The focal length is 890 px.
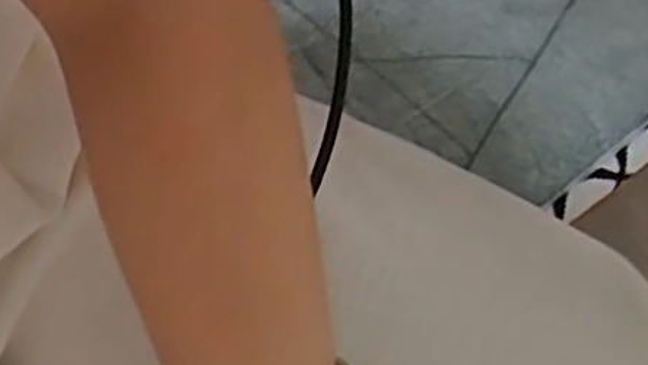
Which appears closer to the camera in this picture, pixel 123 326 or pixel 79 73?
pixel 79 73

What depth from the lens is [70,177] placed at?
335mm

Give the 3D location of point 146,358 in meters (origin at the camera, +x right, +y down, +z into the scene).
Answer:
(-0.073, 0.071, 0.367)

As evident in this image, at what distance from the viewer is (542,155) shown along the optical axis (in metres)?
0.50

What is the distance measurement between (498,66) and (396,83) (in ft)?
0.19

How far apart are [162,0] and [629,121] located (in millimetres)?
353

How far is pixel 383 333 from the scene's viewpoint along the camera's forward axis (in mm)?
373

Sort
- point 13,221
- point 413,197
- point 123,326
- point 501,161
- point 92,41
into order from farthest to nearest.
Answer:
point 501,161 → point 413,197 → point 123,326 → point 13,221 → point 92,41

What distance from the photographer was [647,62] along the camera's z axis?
51.9cm

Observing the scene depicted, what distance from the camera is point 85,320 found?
1.182 ft

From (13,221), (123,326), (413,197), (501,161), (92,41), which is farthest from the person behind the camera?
(501,161)

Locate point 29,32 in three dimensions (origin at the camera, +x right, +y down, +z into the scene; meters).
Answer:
(-0.111, -0.056, 0.325)

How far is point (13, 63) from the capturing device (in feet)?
1.05

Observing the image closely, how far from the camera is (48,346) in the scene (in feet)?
1.18

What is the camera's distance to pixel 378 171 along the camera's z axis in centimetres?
41.5

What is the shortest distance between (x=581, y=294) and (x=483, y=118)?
0.12 m

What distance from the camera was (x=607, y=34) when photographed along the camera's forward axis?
52.4 cm

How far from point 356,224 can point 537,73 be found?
0.19 m

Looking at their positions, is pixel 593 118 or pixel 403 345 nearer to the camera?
pixel 403 345

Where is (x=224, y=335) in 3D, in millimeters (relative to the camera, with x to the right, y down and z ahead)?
(-26, 40, 236)

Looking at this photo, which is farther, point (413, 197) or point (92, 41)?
point (413, 197)

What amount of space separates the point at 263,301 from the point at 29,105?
137 mm

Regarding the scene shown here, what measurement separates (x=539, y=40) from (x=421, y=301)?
0.21 metres
